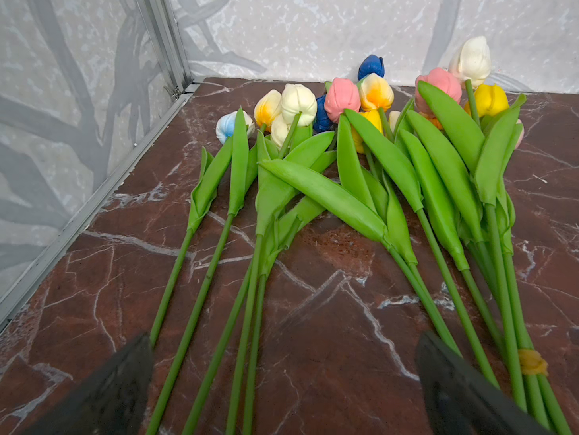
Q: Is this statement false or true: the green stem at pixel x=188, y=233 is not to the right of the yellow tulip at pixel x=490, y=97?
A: true
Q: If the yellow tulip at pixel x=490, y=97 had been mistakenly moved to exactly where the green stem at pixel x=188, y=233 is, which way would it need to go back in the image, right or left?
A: right
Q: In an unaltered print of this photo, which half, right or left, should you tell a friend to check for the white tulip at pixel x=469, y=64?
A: right
